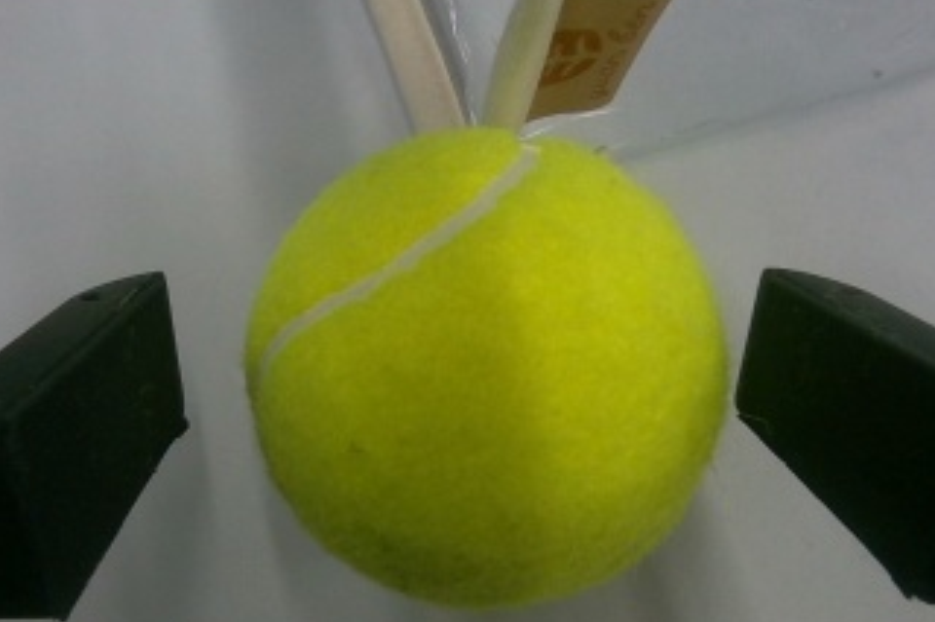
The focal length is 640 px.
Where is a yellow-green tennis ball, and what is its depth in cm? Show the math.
Position in the image: (489, 372)
Opposite edges: (435, 136), (538, 598)
Apparent span = sqrt((538 - 435)**2 + (598 - 136)**2) = 473 px
Physical span ~ 5.2 cm
Depth = focal length * physical span / apparent span = 640 * 5.2 / 473 = 7.0 cm
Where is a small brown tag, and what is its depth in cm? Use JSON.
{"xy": [600, 27], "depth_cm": 8.7}
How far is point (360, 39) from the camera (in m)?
0.141
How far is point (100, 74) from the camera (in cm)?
14.2
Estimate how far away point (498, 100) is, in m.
0.094
